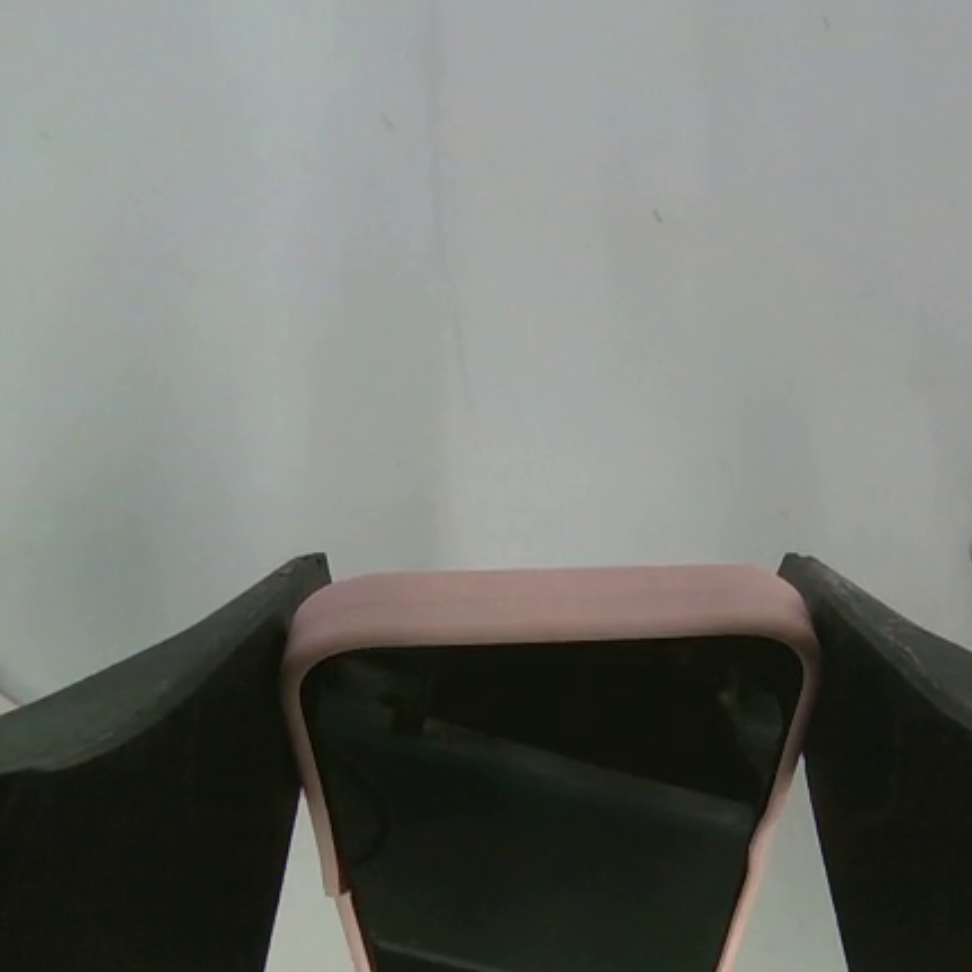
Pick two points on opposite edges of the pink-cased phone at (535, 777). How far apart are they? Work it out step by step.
Physical size ≈ 7.1 cm
Opposite edges: (303, 779), (793, 776)
Size in pixels = √((793 − 303)² + (779 − 776)²) = 490 px
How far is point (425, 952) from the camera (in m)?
0.146
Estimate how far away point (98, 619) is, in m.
0.346
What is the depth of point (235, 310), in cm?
39.5
